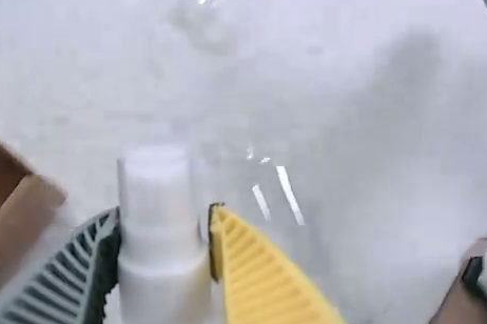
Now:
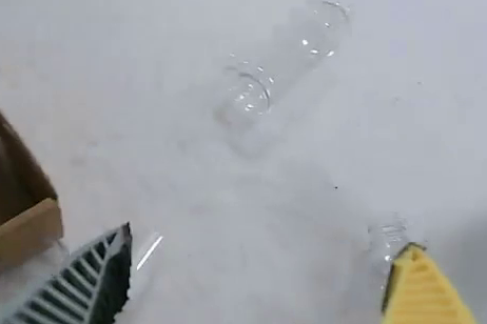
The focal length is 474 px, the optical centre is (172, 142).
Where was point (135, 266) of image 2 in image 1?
[137, 202]
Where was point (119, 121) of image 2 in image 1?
[80, 74]
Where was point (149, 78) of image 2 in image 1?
[93, 21]
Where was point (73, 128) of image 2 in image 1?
[40, 98]
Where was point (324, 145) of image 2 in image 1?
[283, 23]
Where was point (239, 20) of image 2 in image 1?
out of view
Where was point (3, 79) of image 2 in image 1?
out of view
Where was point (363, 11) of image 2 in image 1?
out of view
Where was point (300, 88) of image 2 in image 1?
out of view
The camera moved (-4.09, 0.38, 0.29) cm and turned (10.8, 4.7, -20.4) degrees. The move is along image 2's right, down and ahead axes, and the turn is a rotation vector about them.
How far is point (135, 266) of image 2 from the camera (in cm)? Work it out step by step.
Same point in image 1: (137, 202)
Lens distortion: small
Corrected for the turn = (137, 202) rotated by (-10.8, -4.7, 20.4) degrees = (60, 271)
Shift in x = 60 - 135 = -75 px
Pixels from centre = 60 - 172 = -112 px
Depth = (focal length * move right - pixels from centre * move ahead) / shift = (474 * (-4.09) - (-112) * 0.29) / (-75) = (-1938.66 - (-32.48)) / (-75) = -1906.18 / (-75) = 25.4 cm
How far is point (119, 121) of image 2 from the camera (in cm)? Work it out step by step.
Same point in image 1: (80, 74)
Lens distortion: small
Corrected for the turn = (80, 74) rotated by (-10.8, -4.7, 20.4) degrees = (55, 127)
Shift in x = 55 - 119 = -64 px
Pixels from centre = 55 - 172 = -117 px
Depth = (focal length * move right - pixels from centre * move ahead) / shift = (474 * (-4.09) - (-117) * 0.29) / (-64) = (-1938.66 - (-33.93)) / (-64) = -1904.73 / (-64) = 29.8 cm
